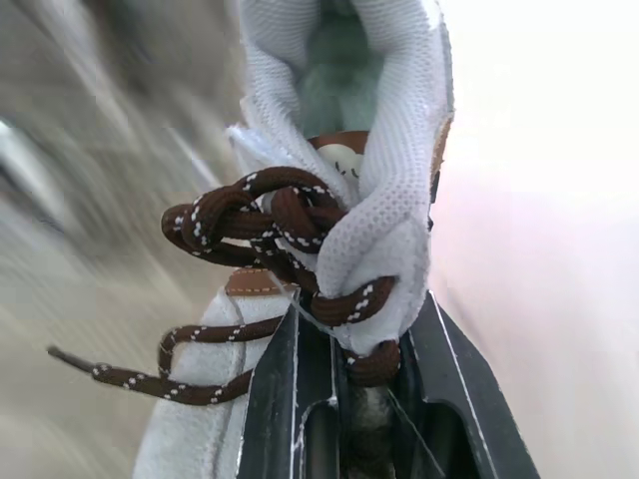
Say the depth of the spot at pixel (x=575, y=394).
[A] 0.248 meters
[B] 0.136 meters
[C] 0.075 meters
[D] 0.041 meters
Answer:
A
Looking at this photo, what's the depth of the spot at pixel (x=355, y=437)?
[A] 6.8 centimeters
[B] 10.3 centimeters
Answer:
A
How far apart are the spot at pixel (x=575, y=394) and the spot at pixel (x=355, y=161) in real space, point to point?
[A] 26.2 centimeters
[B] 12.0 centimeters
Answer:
A
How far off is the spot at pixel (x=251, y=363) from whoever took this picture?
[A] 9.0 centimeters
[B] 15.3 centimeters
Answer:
A
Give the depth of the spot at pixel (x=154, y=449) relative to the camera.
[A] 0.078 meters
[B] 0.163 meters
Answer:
A
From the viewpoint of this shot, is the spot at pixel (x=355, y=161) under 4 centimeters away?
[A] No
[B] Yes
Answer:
A
